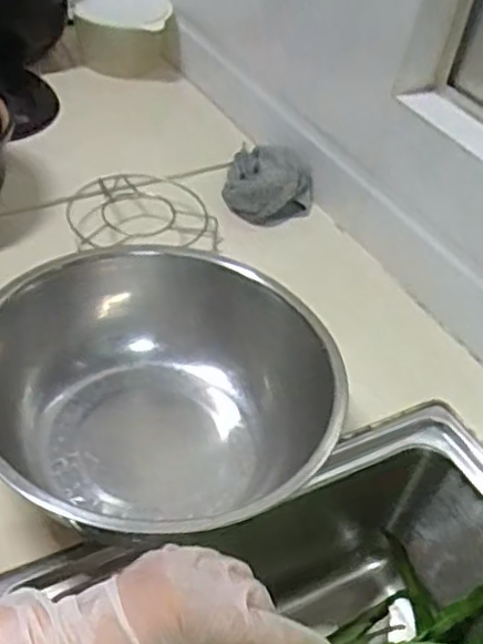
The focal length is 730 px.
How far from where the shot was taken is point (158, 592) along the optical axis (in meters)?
0.32

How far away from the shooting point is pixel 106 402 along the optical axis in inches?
24.48

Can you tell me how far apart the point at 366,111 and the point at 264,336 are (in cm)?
79.6

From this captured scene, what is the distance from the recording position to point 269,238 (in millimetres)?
834

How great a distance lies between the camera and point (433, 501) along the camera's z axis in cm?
65.6

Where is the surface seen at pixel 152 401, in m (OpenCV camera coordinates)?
(-0.078, 0.070, 0.629)

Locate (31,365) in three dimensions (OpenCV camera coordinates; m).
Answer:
(-0.175, 0.036, 0.598)

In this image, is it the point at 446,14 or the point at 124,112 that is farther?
the point at 124,112

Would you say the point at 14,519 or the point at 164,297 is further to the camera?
the point at 164,297

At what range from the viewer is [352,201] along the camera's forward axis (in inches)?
33.38

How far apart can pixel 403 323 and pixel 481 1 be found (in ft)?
0.97

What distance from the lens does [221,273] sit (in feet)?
2.00

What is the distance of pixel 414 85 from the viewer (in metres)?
0.76

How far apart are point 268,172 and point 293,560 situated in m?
0.43

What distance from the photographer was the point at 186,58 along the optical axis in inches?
43.13

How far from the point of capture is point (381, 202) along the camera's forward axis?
0.81 m

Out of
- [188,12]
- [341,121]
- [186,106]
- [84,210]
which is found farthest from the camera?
[341,121]

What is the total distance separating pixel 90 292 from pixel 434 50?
408mm

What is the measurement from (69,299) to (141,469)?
15.5cm

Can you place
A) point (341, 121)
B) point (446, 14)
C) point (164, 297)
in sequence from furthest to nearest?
point (341, 121) → point (446, 14) → point (164, 297)

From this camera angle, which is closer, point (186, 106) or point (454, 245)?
point (454, 245)

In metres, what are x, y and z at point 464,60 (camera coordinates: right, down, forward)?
(0.208, -0.242, 0.735)

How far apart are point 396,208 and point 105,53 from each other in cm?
49.1
